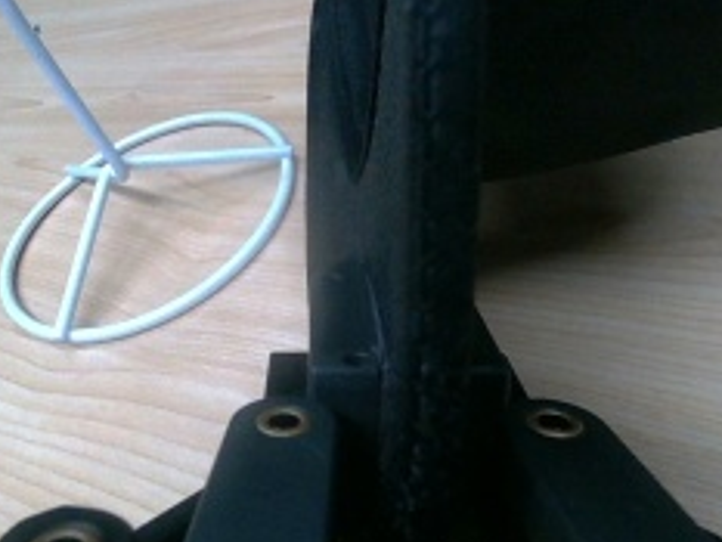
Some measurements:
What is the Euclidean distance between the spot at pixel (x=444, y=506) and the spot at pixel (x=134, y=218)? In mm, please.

approx. 254 mm

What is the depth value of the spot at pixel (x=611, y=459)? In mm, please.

approx. 70 mm

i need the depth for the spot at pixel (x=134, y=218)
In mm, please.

approx. 293 mm

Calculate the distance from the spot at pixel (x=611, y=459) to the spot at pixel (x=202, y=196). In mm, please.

approx. 244 mm

